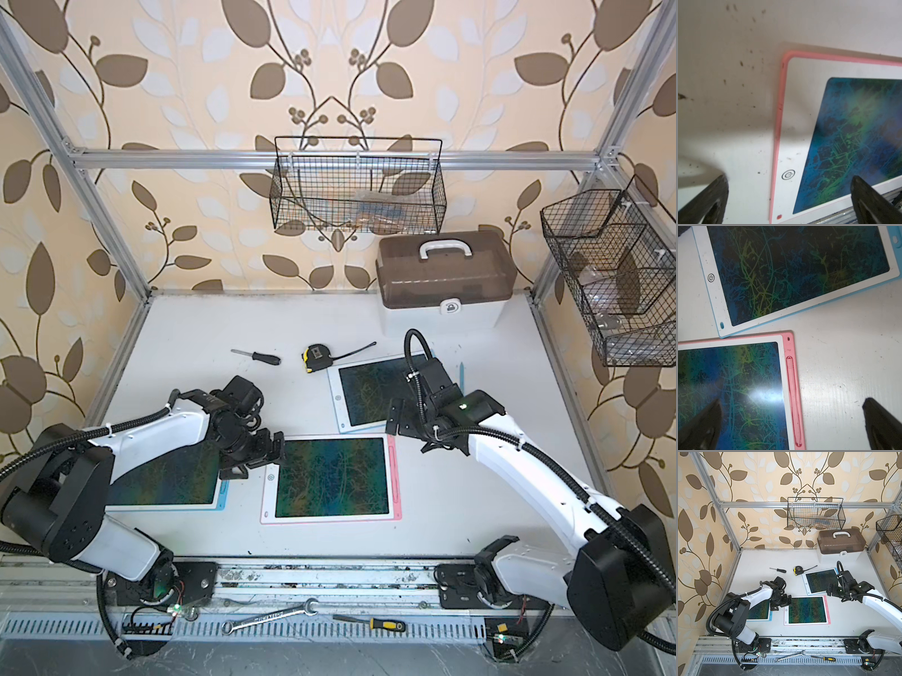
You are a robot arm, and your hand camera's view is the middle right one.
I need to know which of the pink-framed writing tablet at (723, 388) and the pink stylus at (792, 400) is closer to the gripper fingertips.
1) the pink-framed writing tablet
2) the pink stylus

2

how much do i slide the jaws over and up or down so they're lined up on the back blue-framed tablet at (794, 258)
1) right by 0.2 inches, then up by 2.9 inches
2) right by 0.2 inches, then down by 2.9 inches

1

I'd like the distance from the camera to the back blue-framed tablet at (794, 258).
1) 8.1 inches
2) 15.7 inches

1

